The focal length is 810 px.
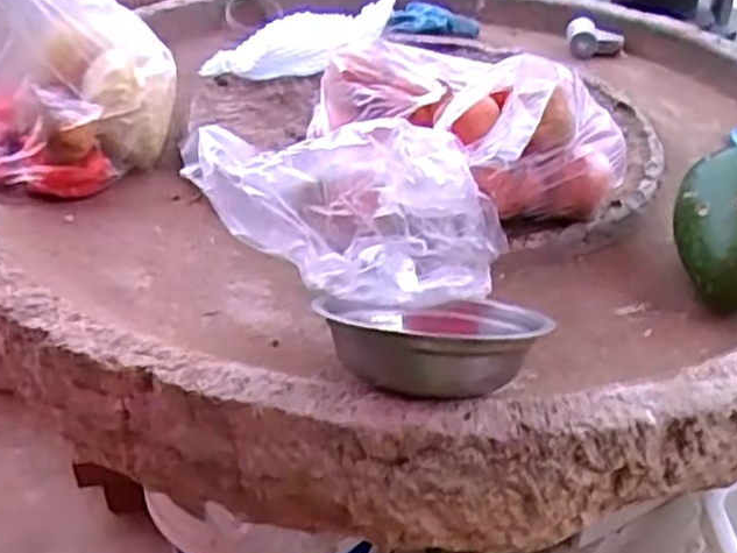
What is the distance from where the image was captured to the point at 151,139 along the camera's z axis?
3.135 ft

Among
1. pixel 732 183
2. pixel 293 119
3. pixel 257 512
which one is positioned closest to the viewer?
pixel 257 512

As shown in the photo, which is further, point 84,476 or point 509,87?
point 84,476

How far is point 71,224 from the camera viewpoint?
2.948ft

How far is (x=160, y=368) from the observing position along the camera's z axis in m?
0.568

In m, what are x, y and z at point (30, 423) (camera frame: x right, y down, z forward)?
(-0.563, 0.245, 1.355)

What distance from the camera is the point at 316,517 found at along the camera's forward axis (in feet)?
1.938

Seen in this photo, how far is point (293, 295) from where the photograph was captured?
0.702m

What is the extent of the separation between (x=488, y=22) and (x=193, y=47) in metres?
0.661

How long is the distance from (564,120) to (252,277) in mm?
312

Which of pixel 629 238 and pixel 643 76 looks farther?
pixel 643 76

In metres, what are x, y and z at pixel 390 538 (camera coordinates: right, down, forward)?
(0.016, 0.192, 0.589)

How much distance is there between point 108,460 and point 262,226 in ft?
0.747

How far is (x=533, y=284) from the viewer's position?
27.88 inches

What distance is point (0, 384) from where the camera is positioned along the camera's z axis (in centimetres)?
146.7

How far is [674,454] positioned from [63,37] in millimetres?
916

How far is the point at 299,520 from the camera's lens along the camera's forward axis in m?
0.600

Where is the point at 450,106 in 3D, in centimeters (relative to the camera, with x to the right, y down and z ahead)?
(6.9, -14.4, 68.8)

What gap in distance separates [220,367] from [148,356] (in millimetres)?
57

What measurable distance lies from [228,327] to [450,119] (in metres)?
0.256

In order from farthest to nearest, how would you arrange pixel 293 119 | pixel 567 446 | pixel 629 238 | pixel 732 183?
pixel 293 119
pixel 629 238
pixel 732 183
pixel 567 446

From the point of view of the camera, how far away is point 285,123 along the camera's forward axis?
1.066 meters

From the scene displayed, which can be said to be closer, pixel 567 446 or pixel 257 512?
pixel 567 446
